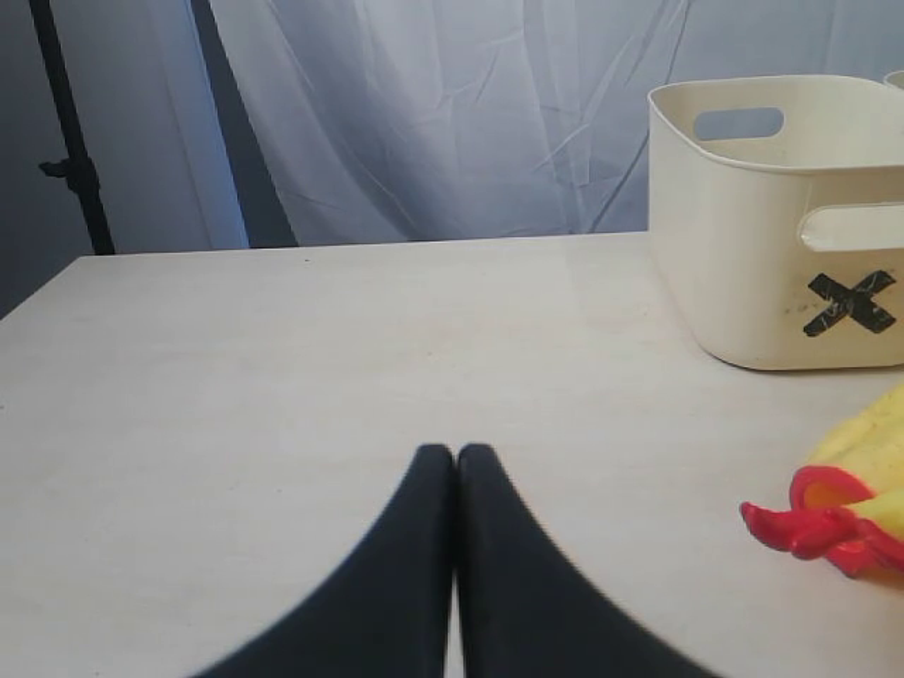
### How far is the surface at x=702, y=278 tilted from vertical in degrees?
4°.

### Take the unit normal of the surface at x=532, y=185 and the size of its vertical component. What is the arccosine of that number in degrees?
88°.

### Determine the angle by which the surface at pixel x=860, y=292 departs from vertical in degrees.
4°.

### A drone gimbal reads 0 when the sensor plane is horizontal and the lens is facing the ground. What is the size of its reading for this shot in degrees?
58°.

